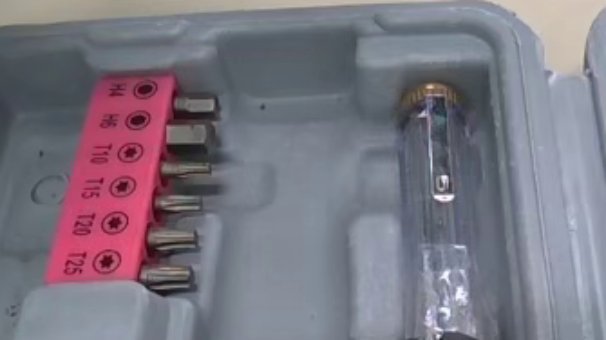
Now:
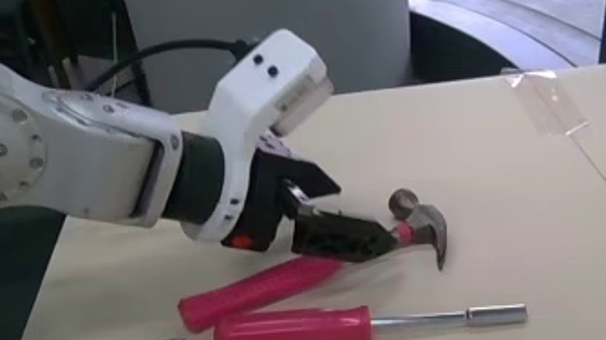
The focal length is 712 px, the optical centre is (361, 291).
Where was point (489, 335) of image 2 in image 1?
out of view
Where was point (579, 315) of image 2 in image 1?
out of view
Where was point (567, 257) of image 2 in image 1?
out of view
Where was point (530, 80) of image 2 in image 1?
out of view
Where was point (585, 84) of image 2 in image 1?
out of view
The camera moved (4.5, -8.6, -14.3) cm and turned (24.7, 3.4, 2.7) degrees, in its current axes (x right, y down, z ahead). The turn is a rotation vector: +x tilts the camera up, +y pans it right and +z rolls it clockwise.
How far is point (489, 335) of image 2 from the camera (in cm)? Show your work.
Same point in image 1: out of view, so can't triangulate
Depth ≈ 39.9 cm
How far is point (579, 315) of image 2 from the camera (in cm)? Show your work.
Same point in image 1: out of view, so can't triangulate
Depth ≈ 40.7 cm
